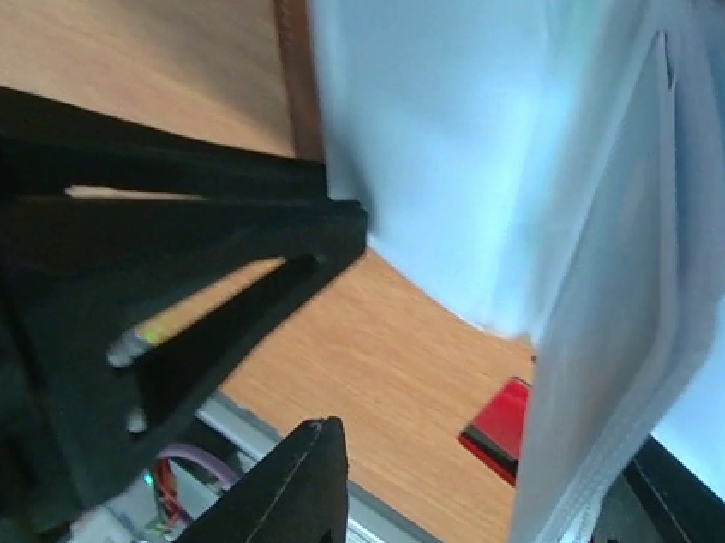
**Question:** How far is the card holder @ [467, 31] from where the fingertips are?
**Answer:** I estimate 7.0cm.

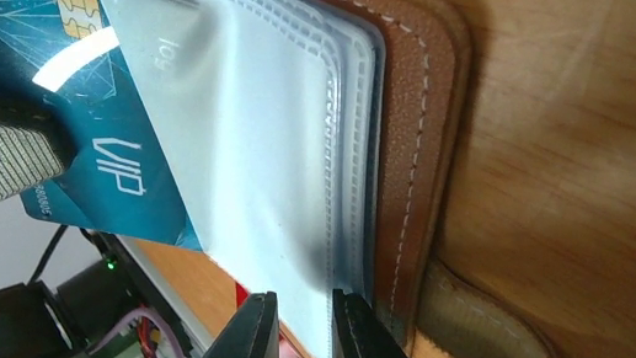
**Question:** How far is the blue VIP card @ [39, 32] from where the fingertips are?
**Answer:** I estimate 7.8cm.

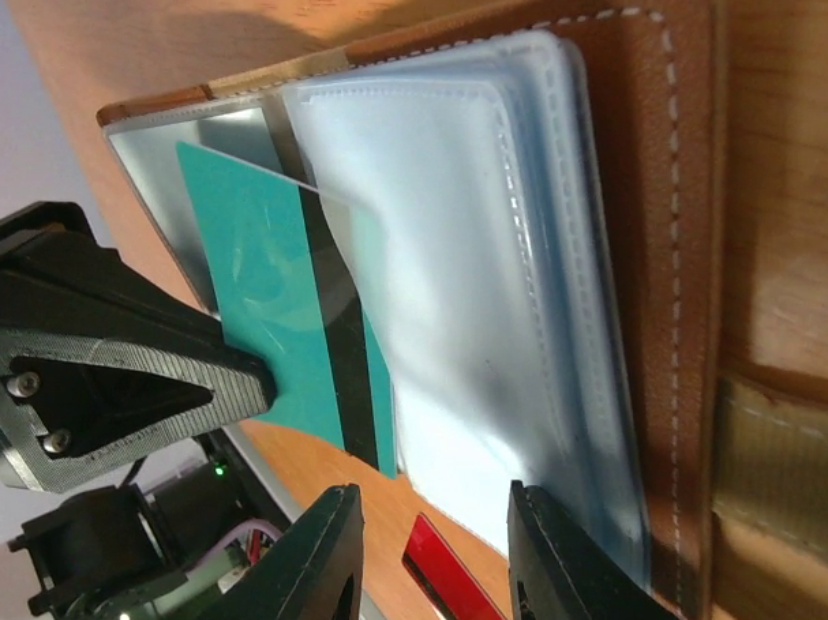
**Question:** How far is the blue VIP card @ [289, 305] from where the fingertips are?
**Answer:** I estimate 5.8cm.

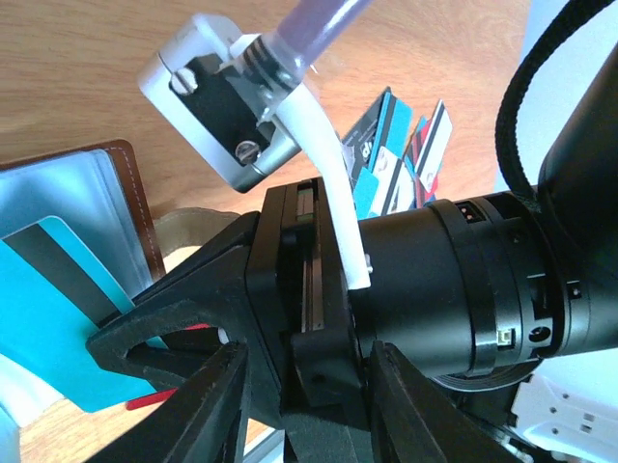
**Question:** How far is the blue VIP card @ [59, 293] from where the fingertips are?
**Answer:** I estimate 9.4cm.

